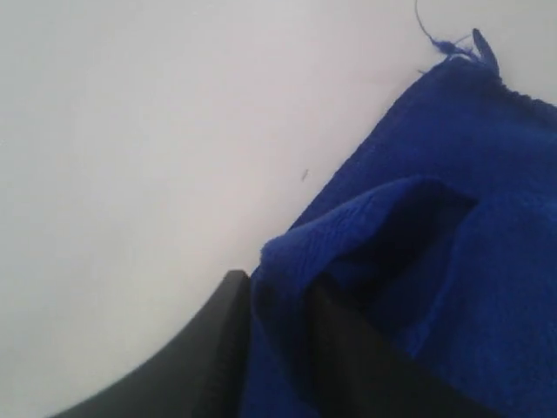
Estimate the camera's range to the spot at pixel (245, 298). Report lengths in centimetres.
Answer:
10.0
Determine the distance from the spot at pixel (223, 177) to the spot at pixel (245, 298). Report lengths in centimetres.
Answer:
10.0
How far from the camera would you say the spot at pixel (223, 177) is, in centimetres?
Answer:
19.3
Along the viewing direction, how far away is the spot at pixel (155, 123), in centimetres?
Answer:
21.0
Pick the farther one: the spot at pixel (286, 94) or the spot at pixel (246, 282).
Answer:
spot at pixel (286, 94)
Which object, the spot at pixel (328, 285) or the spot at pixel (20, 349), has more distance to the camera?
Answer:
spot at pixel (20, 349)
